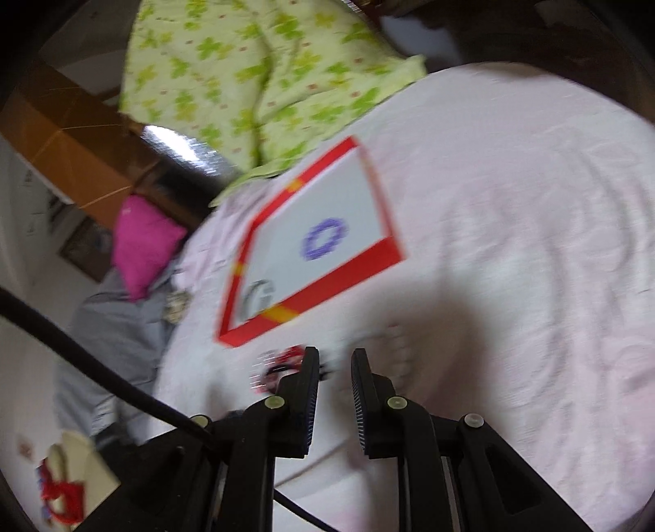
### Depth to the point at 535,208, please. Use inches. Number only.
5.4

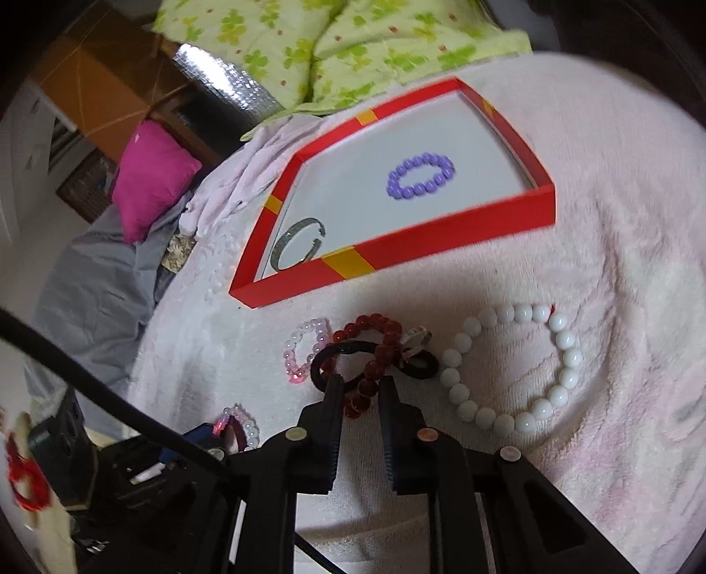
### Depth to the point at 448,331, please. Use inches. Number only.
5.4

